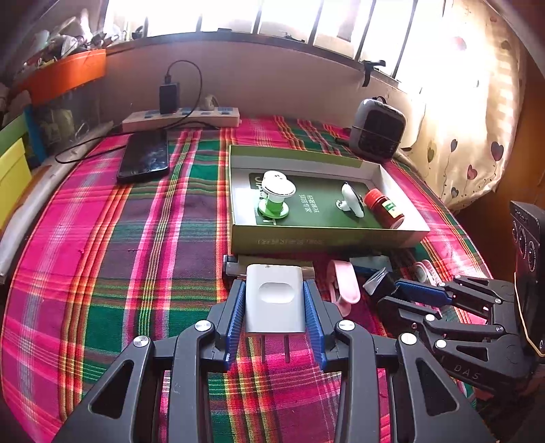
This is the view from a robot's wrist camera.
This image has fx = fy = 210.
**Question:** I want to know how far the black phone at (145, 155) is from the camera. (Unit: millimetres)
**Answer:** around 254 mm

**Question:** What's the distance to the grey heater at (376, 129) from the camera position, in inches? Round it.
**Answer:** around 14 in

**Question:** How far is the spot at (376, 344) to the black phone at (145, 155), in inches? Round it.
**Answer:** around 13 in

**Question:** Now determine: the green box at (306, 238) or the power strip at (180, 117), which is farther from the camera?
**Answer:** the power strip

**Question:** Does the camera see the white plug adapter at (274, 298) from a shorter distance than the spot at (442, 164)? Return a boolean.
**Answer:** true

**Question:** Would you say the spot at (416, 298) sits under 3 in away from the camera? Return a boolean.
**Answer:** false

